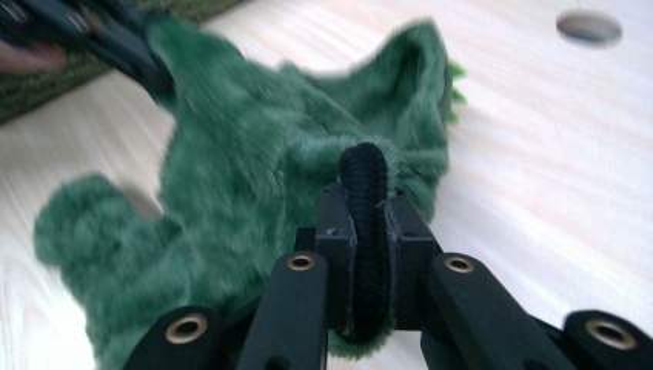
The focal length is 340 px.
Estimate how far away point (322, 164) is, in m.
0.119
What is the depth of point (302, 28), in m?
0.325
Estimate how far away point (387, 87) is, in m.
0.212
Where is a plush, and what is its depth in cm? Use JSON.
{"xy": [270, 122], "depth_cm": 14.4}
